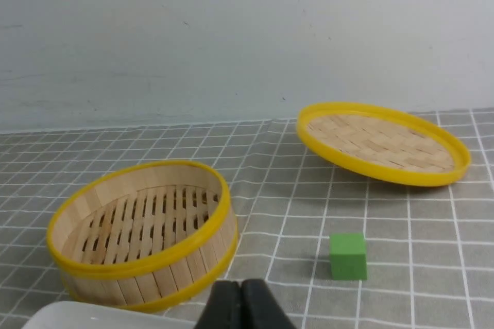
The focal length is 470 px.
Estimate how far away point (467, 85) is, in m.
0.767
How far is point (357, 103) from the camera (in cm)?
76.9
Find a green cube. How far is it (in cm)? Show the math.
Position in the image: (346, 242)
Endpoints: (348, 233), (348, 279)
Span in the image = 279 − 233 = 46 px
Physical span ≈ 4.9 cm
Depth = focal length × physical span ÷ span in the image = 470 × 4.9 ÷ 46 = 50.1 cm
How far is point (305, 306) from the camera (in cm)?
47.4
